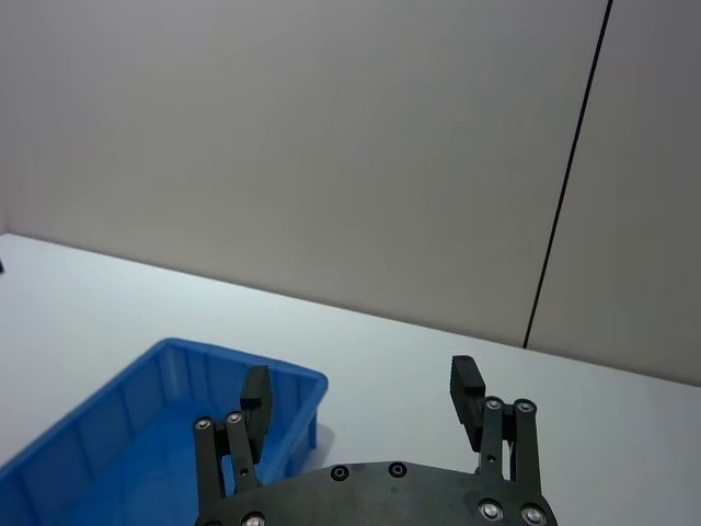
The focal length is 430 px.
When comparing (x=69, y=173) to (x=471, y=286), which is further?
(x=69, y=173)

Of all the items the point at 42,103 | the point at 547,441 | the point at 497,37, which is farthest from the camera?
the point at 42,103

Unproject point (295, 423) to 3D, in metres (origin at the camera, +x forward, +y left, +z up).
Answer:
(0.335, 0.042, -0.125)

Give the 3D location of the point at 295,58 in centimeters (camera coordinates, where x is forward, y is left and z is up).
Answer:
(53.5, 6.6, 25.6)

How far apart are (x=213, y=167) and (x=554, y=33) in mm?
463

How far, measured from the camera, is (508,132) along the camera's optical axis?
1.581 feet

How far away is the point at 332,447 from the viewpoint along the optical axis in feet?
1.324

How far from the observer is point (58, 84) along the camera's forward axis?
0.671 m

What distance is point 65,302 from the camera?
609 millimetres

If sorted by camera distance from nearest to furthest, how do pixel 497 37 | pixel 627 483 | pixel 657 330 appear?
pixel 627 483 → pixel 497 37 → pixel 657 330

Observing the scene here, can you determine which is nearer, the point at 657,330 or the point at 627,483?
the point at 627,483

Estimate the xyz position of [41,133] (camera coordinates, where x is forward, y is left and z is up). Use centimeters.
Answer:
(72.2, 51.9, 22.1)

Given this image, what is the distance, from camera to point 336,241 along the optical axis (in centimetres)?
61.0

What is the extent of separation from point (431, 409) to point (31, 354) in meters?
0.466

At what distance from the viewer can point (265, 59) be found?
548 millimetres

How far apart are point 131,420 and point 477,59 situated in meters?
0.502

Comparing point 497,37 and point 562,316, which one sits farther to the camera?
point 562,316

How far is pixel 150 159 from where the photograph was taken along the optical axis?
66.5cm

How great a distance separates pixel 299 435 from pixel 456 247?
32.3 cm

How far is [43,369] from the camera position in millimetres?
482

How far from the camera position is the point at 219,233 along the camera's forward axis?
67.4 centimetres

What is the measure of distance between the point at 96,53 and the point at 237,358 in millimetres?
526

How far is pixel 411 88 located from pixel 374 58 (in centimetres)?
5.6
